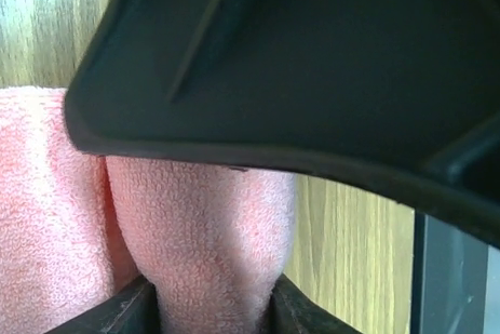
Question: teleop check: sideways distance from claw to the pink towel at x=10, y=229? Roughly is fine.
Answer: left: 2 in

